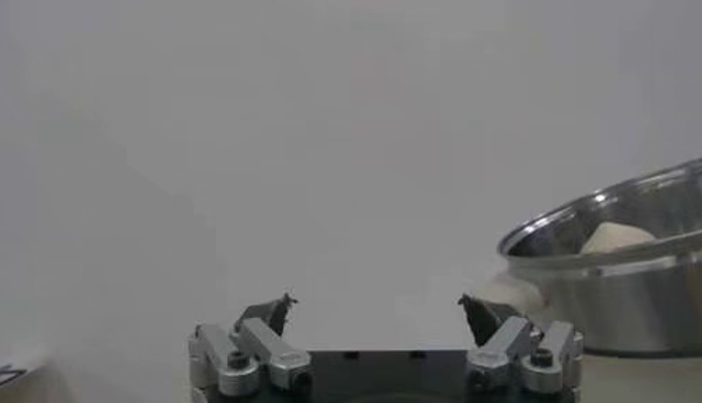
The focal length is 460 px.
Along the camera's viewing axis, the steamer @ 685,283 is 264 mm out.
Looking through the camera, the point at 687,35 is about 728 mm away.
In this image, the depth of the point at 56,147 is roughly 686 mm.
